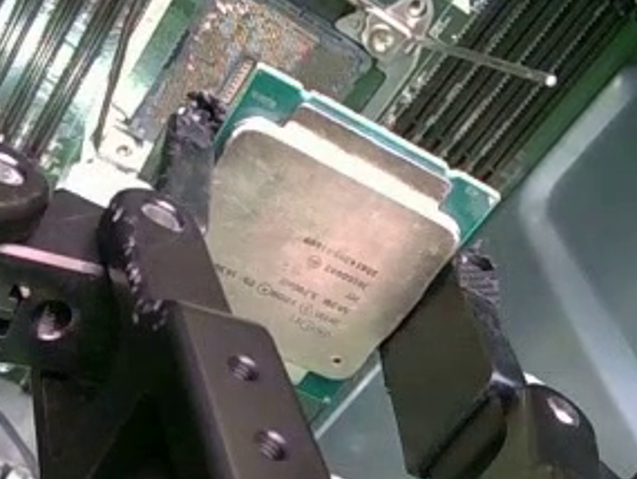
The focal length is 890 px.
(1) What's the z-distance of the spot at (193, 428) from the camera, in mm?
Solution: About 78 millimetres.
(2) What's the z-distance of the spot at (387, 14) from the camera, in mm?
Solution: About 259 millimetres.
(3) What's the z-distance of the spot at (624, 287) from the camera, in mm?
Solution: About 234 millimetres.
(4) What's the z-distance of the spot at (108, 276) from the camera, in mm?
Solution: About 107 millimetres.
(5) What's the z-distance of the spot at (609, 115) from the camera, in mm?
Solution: About 278 millimetres.
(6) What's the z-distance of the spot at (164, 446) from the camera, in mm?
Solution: About 89 millimetres.
